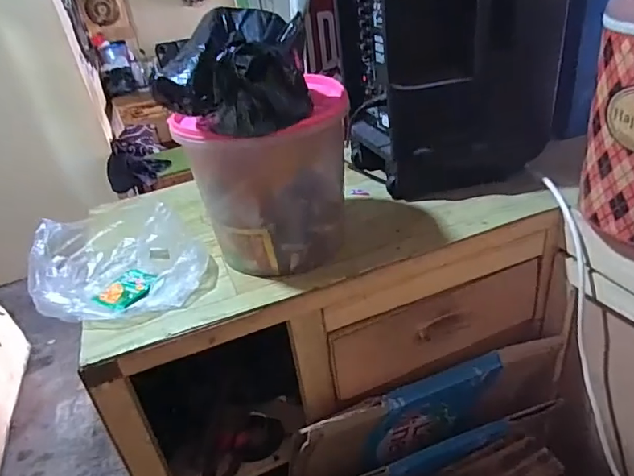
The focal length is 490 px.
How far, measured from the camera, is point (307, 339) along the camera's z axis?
29.90 inches

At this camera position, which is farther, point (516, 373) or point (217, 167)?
point (516, 373)

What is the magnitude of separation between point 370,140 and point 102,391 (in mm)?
659

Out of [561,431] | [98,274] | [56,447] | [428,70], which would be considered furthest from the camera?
[56,447]

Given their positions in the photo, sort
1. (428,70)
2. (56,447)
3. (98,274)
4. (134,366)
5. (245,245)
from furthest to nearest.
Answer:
(56,447) > (428,70) > (98,274) > (245,245) > (134,366)

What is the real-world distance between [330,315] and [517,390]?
0.442m

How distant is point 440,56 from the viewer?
1036mm

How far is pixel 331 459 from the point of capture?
32.54 inches

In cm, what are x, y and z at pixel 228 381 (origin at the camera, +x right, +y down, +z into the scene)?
(-16.5, 26.6, 90.9)

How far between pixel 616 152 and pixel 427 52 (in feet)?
1.607

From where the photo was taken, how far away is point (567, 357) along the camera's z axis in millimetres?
914

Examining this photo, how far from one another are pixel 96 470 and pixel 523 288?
1631 millimetres

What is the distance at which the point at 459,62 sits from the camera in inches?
40.87

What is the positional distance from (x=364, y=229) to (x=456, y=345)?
0.253 metres

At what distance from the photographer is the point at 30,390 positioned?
86.64 inches

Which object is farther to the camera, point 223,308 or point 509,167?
point 509,167

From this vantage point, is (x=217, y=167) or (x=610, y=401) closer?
(x=217, y=167)

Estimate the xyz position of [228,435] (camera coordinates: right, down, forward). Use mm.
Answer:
(-158, 354, 878)

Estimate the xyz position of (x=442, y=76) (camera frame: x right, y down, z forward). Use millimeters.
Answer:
(271, -348, 1049)

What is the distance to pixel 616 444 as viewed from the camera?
0.866 metres

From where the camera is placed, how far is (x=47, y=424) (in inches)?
77.80

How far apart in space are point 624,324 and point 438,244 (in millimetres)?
335

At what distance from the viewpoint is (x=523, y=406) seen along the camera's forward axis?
0.926m
